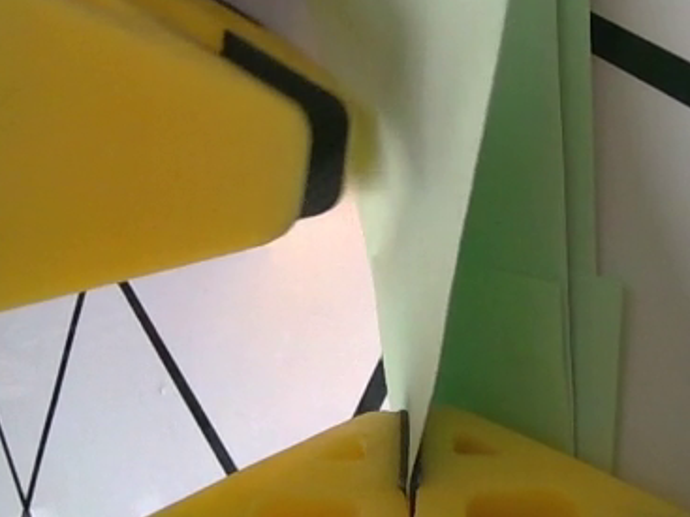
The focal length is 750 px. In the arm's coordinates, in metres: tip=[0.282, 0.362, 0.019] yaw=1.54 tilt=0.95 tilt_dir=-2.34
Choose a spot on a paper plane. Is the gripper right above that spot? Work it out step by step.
Paper plane: at (437, 0)
Where the gripper would land: (455, 442)
Error right in the picture ~ 0.009 m (measured parallel to the ground, though from here the point appears left of the landing spot)
Error up in the picture ~ 0.055 m
Picture right, in the arm's axes = (cos(yaw), sin(yaw)) = (cos(1.54), sin(1.54)) = (0.031, 1.000)
Picture up, in the arm's axes = (-sin(yaw), cos(yaw)) = (-1.000, 0.031)
Move = error right * picture right + error up * picture up = 0.009 * (0.031, 1.000) + 0.055 * (-1.000, 0.031) = (-0.055, 0.011) m
New position = tip + move = (0.282, 0.362) + (-0.055, 0.011) = (0.227, 0.373) m
Length of the move = sqrt((-0.055)**2 + 0.011**2) = 0.056 m
Lined up (within 0.02 m)? 0.056 >= 0.02, so no
